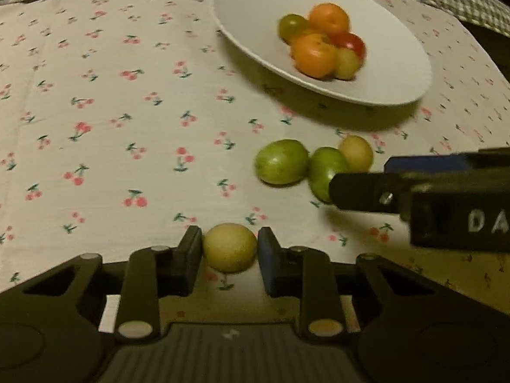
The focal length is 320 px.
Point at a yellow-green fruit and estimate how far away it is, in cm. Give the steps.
Pixel: (228, 243)
Opposite edges: (229, 223), (229, 273)
Apparent span = 273 - 223 = 50 px
Real span ~ 2.4 cm
Depth = focal length * real span / apparent span = 320 * 2.4 / 50 = 15.4 cm
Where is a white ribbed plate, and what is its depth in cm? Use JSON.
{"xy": [250, 4], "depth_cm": 28.9}
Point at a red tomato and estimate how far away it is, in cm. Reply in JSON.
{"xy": [348, 41], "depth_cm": 26.5}
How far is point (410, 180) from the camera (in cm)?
11.3
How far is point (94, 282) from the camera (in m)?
0.082
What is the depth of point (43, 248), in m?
0.159
